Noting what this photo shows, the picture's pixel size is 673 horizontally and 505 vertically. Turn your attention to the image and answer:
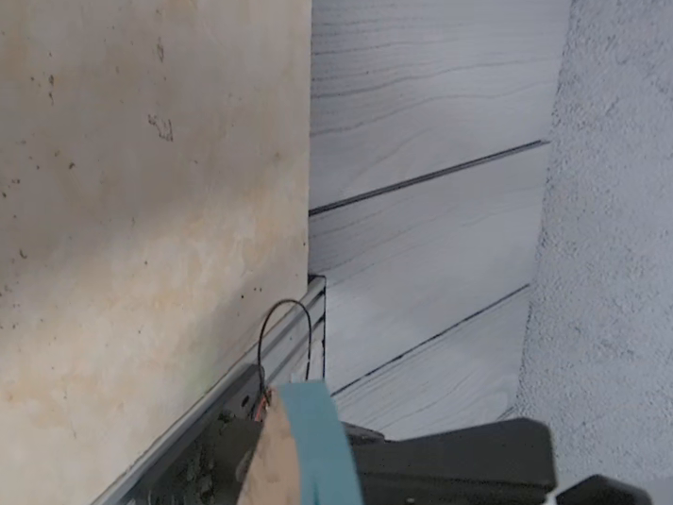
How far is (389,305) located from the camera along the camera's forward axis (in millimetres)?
730

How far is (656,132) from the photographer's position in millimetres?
648

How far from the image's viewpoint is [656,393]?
2.278 feet

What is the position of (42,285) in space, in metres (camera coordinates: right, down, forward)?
(-0.135, 0.014, 0.271)

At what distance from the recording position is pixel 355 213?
0.714 m

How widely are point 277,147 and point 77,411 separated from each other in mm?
329

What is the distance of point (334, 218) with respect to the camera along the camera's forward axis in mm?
720

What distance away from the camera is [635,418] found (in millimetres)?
703

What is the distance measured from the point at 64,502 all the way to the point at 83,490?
1.7 centimetres

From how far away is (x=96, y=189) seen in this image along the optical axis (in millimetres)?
310

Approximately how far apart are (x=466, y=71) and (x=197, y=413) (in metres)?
0.398

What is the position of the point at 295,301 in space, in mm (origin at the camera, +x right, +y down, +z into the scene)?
(-45, 50, 670)

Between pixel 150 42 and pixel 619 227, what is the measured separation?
477 mm

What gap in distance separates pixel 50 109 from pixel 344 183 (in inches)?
17.88

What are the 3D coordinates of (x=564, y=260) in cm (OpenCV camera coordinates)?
(20.4, 1.4, 68.8)

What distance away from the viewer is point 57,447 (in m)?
0.287

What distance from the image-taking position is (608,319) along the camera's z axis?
2.264 feet
